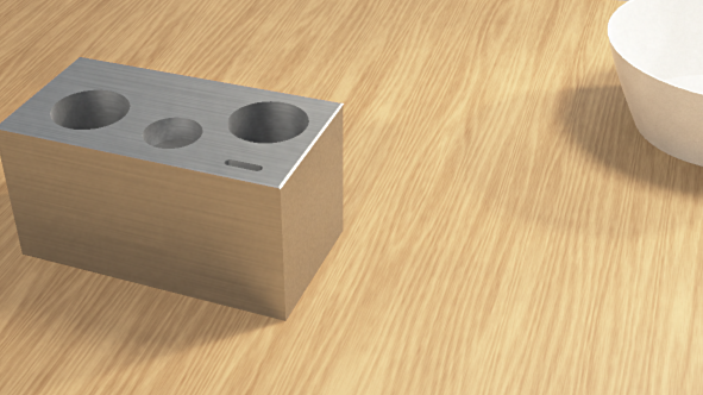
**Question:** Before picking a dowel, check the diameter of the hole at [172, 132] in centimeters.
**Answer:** 2.5

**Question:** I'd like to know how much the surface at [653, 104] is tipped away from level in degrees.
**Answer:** 68

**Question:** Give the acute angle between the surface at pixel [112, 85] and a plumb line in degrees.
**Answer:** 89

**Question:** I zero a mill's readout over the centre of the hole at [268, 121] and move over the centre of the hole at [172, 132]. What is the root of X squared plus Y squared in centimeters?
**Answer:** 4.0

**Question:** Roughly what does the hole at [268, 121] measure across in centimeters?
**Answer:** 3.5

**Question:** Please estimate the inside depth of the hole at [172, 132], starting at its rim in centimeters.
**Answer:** 1.1

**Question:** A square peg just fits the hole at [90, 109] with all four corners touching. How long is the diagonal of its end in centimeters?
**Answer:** 3.5

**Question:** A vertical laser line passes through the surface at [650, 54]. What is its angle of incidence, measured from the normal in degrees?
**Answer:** 66

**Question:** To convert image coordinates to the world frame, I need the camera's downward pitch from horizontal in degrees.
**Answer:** 35

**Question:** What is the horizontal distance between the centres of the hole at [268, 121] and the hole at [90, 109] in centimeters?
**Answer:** 7.9

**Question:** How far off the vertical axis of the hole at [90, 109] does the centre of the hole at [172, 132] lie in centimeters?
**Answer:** 4.3

